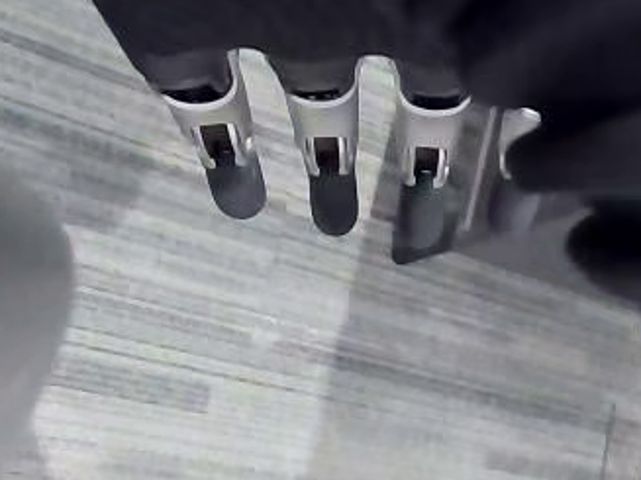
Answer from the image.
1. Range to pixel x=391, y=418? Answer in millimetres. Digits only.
618
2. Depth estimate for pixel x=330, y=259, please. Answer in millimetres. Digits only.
625
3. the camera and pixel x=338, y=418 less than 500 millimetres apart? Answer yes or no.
No
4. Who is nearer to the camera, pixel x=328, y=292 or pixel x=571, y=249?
pixel x=571, y=249
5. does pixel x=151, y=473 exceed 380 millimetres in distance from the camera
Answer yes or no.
Yes
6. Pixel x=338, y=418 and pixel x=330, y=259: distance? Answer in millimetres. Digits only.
166
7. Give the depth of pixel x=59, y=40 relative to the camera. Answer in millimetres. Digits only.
594
